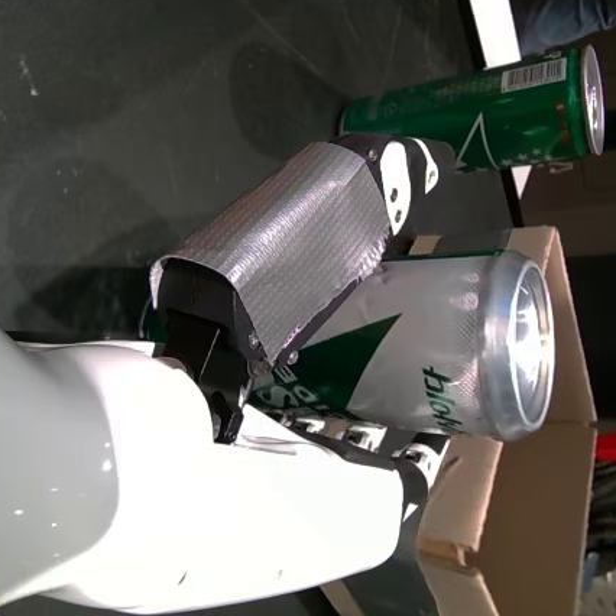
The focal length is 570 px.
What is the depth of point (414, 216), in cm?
38.7
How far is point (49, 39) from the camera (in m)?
0.172
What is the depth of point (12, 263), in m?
0.158
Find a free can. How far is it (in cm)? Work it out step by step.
Location: (475, 112)
Edge pixels: (463, 75), (484, 168)
Apparent span = sqrt((484 - 463)^2 + (168 - 75)^2) = 95 px
True span: about 4.6 cm
Depth = focal length * true span / apparent span = 570 * 4.6 / 95 = 27.6 cm
